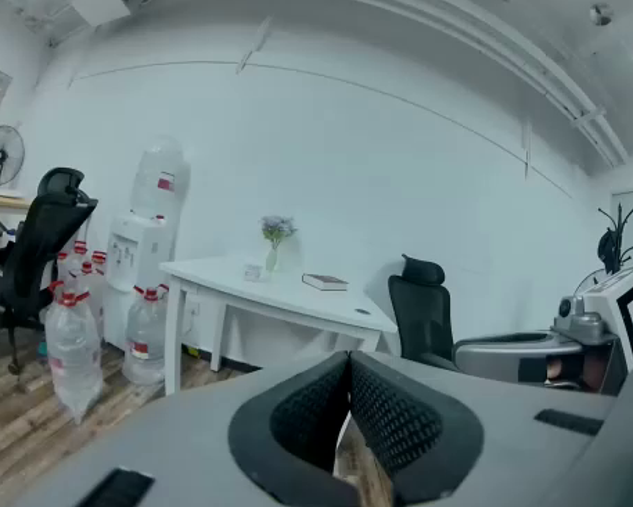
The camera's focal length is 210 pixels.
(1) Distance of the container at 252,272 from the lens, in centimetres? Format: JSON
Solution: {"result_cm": 87.6}
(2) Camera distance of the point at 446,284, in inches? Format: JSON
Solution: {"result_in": 51.9}
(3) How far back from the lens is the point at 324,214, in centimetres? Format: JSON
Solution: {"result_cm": 132.8}
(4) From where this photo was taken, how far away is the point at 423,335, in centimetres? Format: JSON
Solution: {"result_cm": 104.1}
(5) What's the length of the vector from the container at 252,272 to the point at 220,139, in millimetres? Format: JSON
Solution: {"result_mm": 1083}
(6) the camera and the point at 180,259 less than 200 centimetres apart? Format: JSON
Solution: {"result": true}
